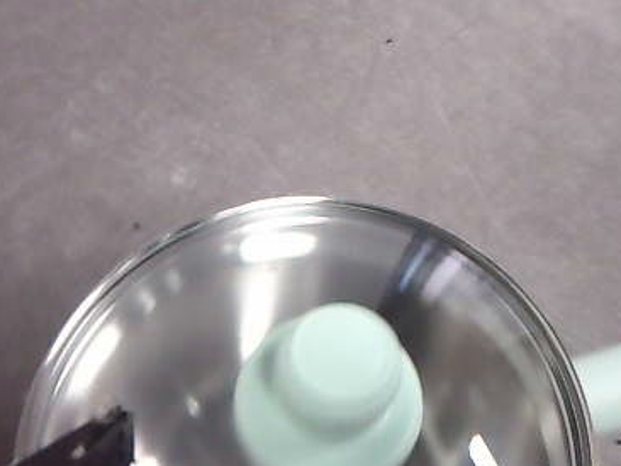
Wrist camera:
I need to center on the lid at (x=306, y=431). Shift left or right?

The lid at (x=306, y=431)? left.

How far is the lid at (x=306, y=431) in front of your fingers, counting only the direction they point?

59 mm ahead.

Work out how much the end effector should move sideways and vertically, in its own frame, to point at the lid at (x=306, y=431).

You'd move 21 mm left and 41 mm down.

